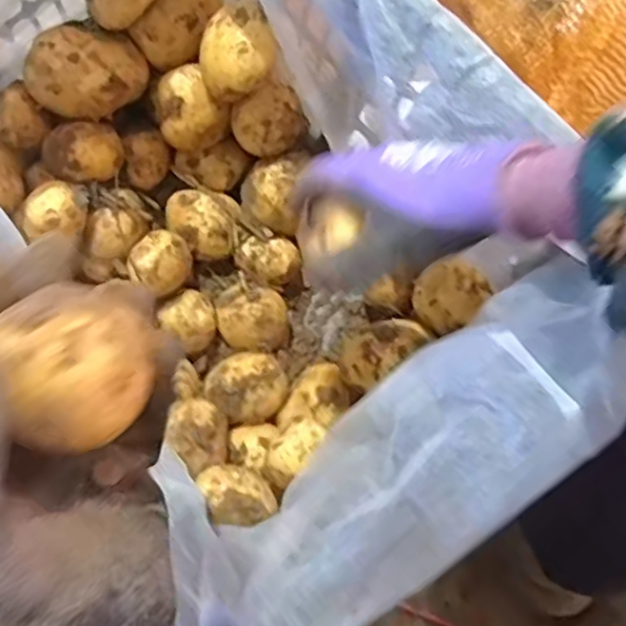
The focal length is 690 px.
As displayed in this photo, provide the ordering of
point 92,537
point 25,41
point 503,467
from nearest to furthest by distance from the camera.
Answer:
point 92,537 → point 503,467 → point 25,41

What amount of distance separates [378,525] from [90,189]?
383mm

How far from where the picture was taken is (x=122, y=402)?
0.212 metres

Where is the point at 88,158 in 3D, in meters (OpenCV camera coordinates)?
(-0.198, -0.136, 0.576)

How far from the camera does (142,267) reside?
590 mm

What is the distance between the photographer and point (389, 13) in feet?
1.402

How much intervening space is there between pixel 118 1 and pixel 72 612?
1.589 feet

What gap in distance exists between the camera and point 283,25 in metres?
0.509

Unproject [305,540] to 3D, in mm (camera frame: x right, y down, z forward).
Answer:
(-6, 127, 400)

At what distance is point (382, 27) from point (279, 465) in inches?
12.90

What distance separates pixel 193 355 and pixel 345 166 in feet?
0.939

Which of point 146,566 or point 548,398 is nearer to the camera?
point 146,566

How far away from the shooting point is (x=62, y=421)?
0.202m

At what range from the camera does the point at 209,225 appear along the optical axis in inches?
24.61

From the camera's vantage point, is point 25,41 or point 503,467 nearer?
point 503,467

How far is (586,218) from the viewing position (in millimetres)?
307

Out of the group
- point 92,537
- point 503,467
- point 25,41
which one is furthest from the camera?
point 25,41

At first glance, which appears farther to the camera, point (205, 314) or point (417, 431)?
point (205, 314)

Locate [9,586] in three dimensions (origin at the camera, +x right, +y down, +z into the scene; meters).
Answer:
(-0.081, 0.072, 0.180)

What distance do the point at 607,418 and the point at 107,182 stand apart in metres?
0.434

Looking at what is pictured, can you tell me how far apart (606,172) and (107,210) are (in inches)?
16.63

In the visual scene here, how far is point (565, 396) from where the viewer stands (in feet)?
1.237

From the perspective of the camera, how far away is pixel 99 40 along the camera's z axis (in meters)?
0.555
